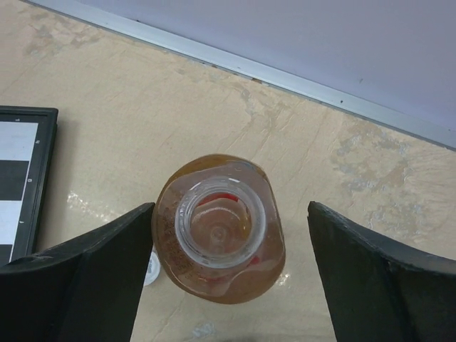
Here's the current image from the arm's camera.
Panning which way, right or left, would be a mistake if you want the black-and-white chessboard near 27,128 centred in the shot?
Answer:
Right
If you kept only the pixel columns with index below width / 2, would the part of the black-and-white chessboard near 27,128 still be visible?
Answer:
Yes
